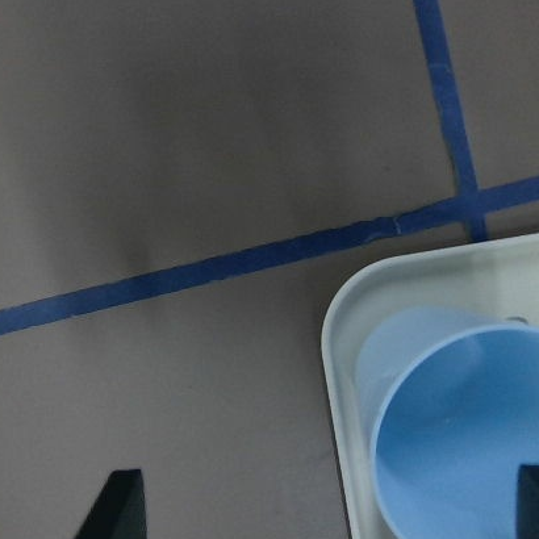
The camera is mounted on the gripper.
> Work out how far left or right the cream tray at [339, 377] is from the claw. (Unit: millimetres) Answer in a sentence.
The left/right displacement of the cream tray at [339, 377] relative to the tool tip is 12 millimetres right.
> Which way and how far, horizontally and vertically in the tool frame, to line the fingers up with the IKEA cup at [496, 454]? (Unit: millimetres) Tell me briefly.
Go 74 millimetres right and 28 millimetres down.
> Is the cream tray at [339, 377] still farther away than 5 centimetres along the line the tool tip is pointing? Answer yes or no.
yes
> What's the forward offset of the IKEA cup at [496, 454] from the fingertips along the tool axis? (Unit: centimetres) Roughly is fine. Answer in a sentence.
For the fingertips to be even with the IKEA cup at [496, 454], the arm must advance 8 centimetres.
